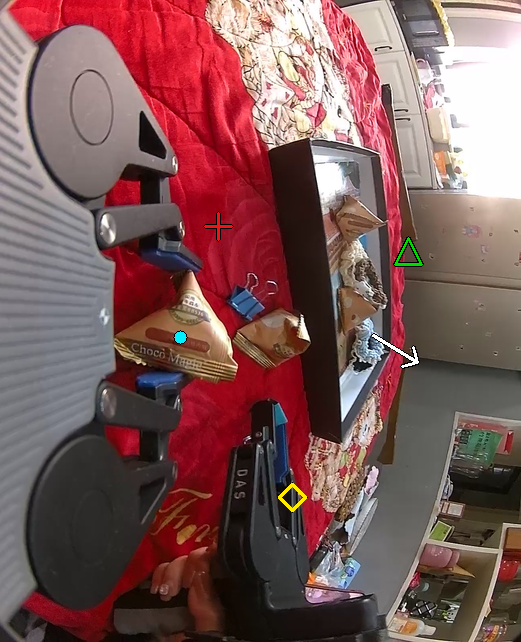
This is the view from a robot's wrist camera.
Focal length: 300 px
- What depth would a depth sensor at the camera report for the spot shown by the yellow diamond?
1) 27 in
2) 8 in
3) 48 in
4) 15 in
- 2
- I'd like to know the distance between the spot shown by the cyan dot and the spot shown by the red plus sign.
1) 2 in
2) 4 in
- 2
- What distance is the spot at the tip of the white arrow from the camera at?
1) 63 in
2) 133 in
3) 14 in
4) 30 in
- 1
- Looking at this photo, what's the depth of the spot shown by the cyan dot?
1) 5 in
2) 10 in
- 1
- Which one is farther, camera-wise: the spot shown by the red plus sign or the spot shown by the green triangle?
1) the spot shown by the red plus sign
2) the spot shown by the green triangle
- 2
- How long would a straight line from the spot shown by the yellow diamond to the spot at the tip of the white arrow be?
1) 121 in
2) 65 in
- 2
